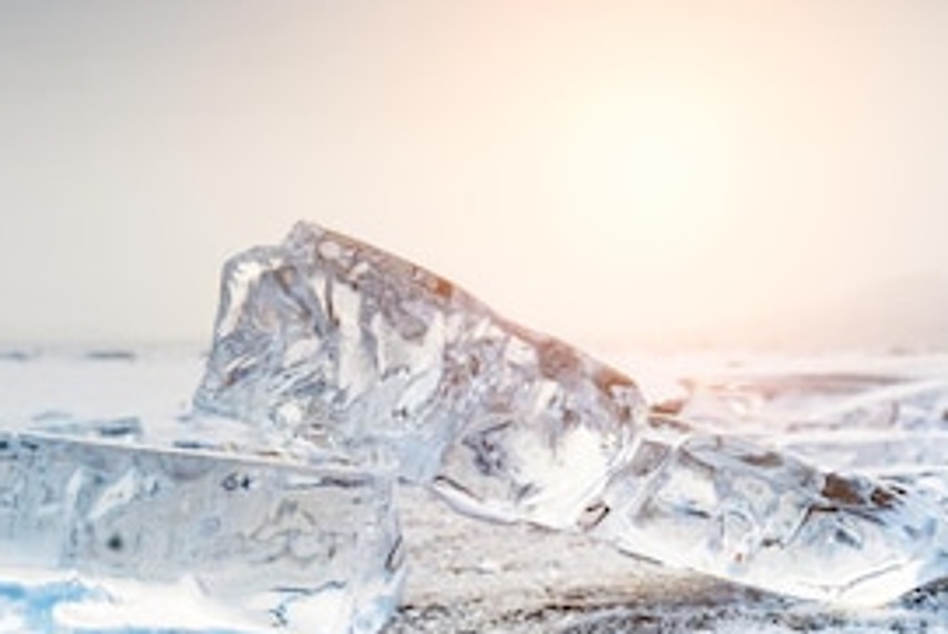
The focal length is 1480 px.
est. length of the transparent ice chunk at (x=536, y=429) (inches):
17.7
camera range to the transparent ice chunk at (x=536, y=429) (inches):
34.6
